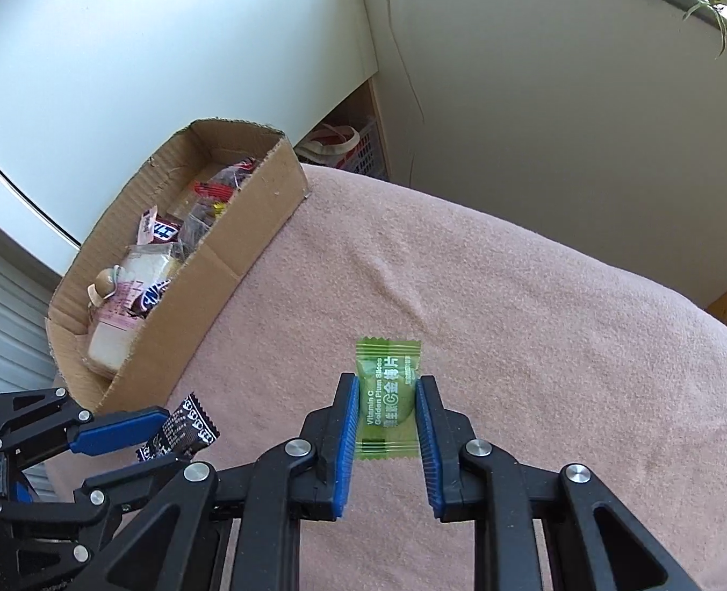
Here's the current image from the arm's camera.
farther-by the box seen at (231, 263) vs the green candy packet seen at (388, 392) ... 10.7cm.
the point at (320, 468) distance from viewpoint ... 7.4cm.
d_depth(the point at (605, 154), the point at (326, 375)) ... 23.7cm.
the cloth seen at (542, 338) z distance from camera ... 18.0cm.
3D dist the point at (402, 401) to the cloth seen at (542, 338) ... 11.5cm.
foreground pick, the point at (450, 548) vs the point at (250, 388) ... The point at (450, 548).
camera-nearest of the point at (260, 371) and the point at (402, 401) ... The point at (402, 401).
